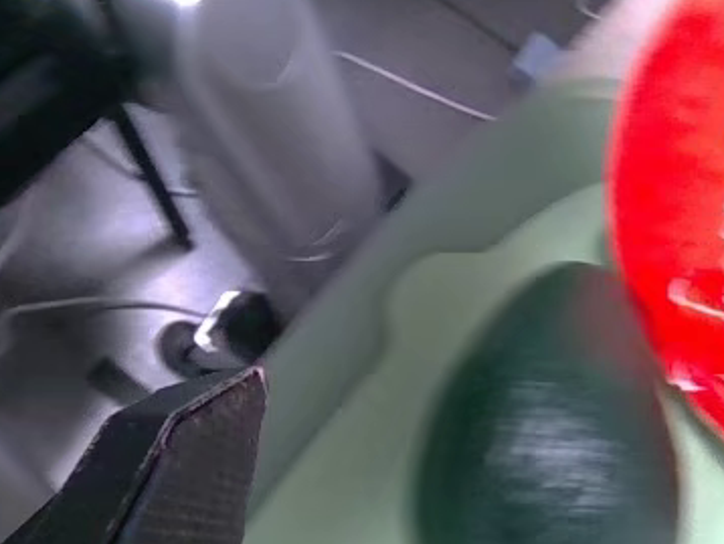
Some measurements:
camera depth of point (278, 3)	39.0 cm
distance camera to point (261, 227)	46.7 cm
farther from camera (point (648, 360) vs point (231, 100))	Point (231, 100)
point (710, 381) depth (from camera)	18.1 cm
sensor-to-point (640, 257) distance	19.1 cm
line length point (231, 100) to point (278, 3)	5.0 cm
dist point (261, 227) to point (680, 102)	31.2 cm
